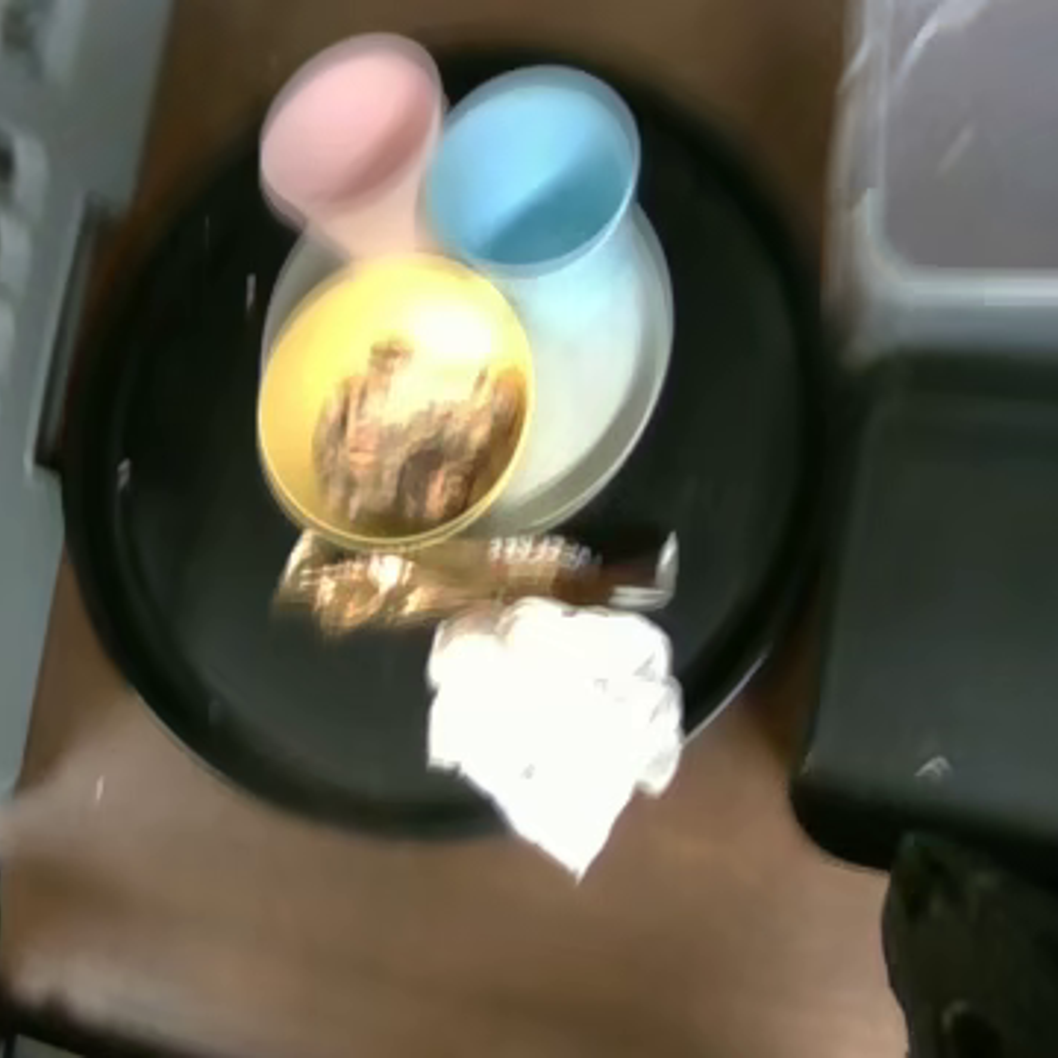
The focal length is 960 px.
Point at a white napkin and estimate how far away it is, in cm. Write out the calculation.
Position in the image: (551, 674)
Endpoints: (486, 792), (627, 615)
Apparent span = sqrt((627 - 486)^2 + (792 - 615)^2) = 226 px
Real span ≈ 8.4 cm
Distance = focal length * real span / apparent span = 960 * 8.4 / 226 = 35.7 cm
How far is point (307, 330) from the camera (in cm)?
41.1
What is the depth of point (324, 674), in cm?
44.1
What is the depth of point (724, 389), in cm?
40.1
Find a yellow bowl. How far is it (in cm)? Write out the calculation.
Position in the image: (415, 298)
Endpoints: (396, 257), (396, 548)
Apparent span = 548 - 257 = 291 px
Real span ≈ 12.0 cm
Distance = focal length * real span / apparent span = 960 * 12.0 / 291 = 39.6 cm
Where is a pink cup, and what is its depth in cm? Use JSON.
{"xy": [348, 133], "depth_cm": 38.0}
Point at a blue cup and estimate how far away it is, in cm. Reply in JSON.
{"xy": [533, 177], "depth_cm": 36.5}
